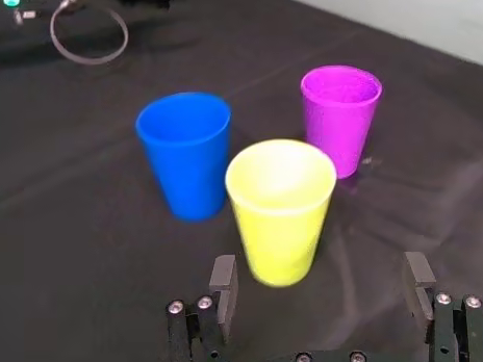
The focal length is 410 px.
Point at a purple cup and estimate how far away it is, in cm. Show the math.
Location: (341, 115)
Edges: (304, 109), (368, 129)
Apparent size = sqrt((368 - 304)^2 + (129 - 109)^2) = 67 px
Actual size: about 5.4 cm
Depth = focal length * actual size / apparent size = 410 * 5.4 / 67 = 33.0 cm
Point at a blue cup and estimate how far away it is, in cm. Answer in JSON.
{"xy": [185, 154], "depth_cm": 26.6}
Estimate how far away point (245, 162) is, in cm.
25.1
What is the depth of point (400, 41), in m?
0.604
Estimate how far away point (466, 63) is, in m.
0.549
